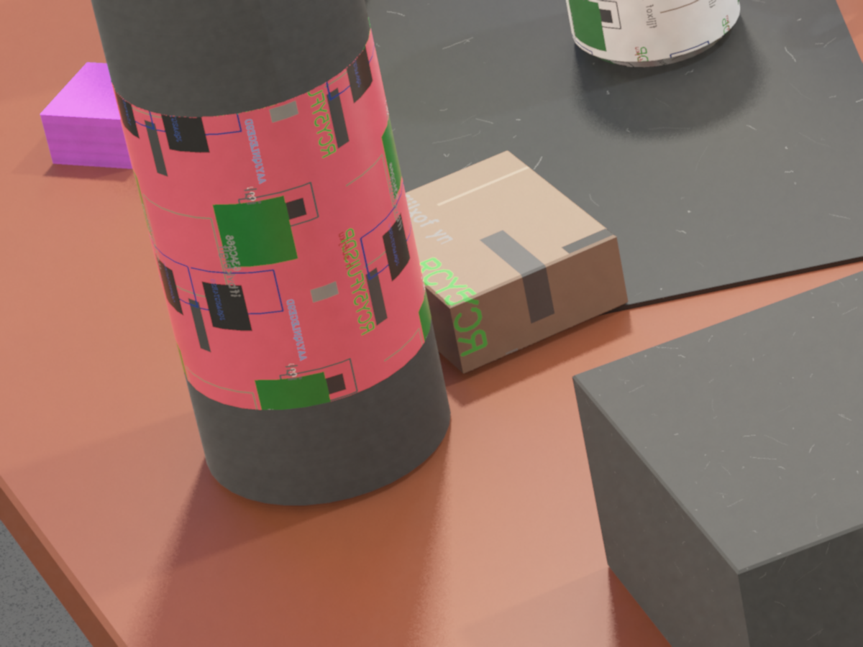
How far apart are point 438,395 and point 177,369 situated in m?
0.124

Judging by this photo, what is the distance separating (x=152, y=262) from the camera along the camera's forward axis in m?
1.530

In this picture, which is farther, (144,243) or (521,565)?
(144,243)

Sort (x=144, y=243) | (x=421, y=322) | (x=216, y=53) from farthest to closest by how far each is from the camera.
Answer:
(x=144, y=243) → (x=421, y=322) → (x=216, y=53)

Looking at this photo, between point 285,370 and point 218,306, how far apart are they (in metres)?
0.032

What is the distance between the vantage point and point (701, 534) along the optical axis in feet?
3.899

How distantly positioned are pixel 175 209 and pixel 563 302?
17.5cm

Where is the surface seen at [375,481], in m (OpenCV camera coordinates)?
(-0.019, 0.054, 1.367)

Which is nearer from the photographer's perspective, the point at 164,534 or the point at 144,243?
the point at 164,534

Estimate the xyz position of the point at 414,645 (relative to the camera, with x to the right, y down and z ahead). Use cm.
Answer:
(-0.5, 10.5, 129.2)

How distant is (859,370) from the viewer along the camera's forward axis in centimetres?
124.3

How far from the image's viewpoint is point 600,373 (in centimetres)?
126.8

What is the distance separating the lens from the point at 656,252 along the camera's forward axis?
146.7cm

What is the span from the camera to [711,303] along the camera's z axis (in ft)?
4.707

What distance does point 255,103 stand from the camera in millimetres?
1284

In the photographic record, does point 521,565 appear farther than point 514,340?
No

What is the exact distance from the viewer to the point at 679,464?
1.217 m

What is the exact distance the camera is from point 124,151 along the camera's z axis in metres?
1.592

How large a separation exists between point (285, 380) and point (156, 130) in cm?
10.0

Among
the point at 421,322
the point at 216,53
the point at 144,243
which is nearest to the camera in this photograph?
the point at 216,53

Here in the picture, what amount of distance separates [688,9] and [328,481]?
305 mm

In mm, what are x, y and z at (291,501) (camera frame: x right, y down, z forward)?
(-48, 61, 1368)

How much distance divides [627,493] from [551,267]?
18.0 centimetres
